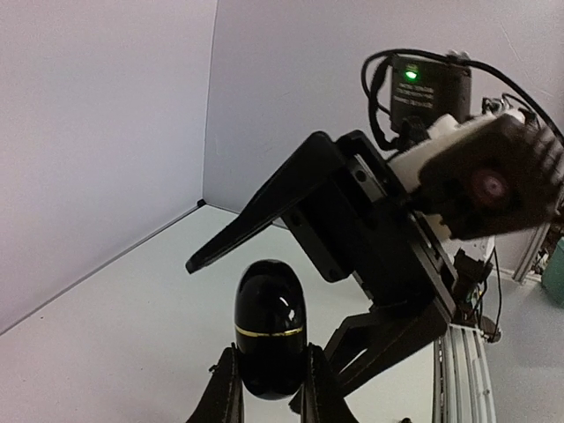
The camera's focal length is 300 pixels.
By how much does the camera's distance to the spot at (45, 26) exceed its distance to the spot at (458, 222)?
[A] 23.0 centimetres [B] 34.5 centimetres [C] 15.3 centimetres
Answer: A
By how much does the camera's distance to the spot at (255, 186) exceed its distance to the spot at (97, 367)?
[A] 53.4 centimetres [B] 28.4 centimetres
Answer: A
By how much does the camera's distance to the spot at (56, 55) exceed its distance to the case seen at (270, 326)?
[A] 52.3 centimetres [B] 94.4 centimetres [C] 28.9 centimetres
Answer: C
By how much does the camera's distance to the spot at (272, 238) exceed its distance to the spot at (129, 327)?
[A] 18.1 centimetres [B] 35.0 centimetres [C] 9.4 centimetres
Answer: B
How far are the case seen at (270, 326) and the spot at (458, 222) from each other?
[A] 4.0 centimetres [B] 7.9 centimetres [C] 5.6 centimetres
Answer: B
